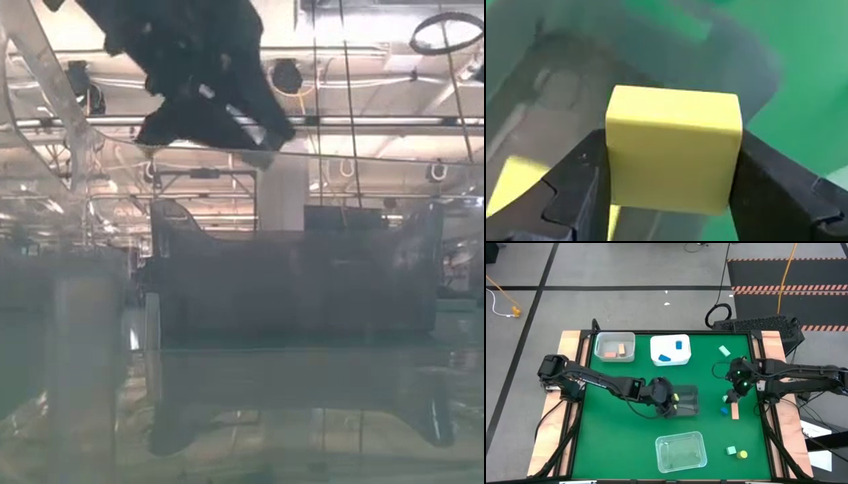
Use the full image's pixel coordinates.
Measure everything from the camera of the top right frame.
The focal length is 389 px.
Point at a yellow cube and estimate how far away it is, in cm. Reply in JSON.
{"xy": [674, 149], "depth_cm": 9.1}
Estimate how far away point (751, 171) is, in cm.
8.1
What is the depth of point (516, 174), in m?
0.193
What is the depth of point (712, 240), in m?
0.243
